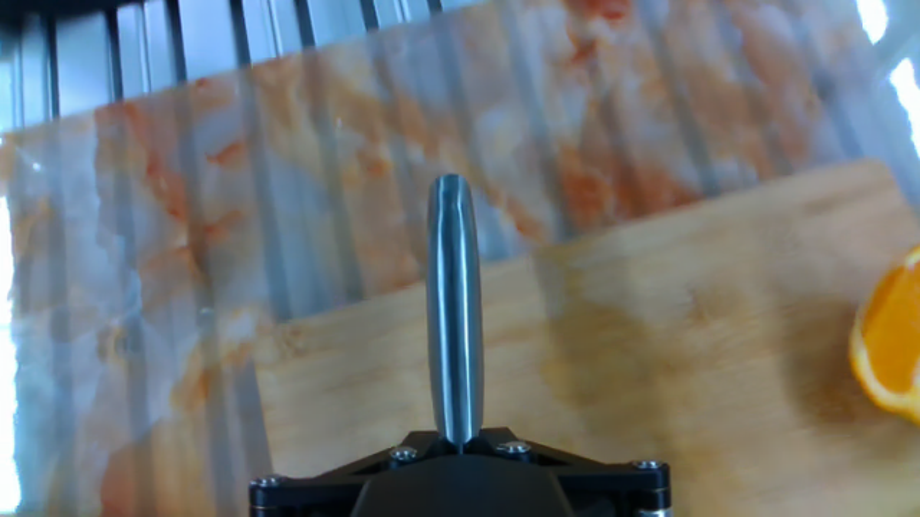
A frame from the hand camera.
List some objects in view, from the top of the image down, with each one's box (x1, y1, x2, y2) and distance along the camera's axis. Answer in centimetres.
- wooden cutting board: [256, 162, 920, 517]; 31.1 cm
- orange half: [850, 247, 920, 424]; 27.3 cm

